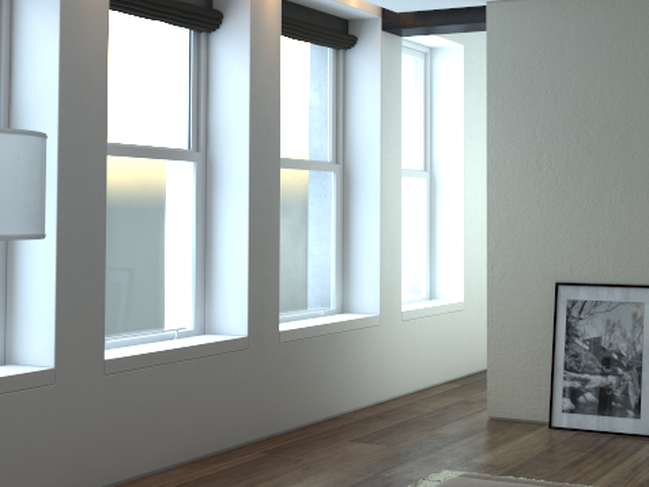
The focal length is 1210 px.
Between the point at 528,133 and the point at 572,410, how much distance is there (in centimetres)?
193

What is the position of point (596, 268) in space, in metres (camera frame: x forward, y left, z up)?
(8.34, -1.87, -0.17)

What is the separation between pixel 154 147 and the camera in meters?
7.37

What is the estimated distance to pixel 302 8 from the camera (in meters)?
8.84

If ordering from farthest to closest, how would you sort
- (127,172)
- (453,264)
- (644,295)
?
(453,264)
(644,295)
(127,172)

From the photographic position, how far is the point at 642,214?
8181mm

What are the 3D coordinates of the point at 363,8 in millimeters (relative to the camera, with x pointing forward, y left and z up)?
(9094, -301, 1788)

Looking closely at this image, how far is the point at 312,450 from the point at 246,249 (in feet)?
4.30

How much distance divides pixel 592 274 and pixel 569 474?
187 cm

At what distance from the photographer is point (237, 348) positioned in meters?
7.58

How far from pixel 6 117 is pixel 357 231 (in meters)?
3.88

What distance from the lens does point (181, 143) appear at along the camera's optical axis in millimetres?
7643

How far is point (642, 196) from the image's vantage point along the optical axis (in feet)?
26.8

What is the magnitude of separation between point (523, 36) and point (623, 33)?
716mm

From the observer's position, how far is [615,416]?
26.7 feet

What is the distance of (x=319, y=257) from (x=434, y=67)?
2749mm

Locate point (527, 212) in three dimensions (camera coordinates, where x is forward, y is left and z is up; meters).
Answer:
(8.56, -1.43, 0.22)

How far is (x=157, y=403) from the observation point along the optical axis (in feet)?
22.4

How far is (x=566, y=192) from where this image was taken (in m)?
8.42

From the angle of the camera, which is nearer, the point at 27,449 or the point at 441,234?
the point at 27,449

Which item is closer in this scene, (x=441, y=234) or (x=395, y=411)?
(x=395, y=411)

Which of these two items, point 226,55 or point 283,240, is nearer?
point 226,55

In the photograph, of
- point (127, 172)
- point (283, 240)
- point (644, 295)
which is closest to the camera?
point (127, 172)
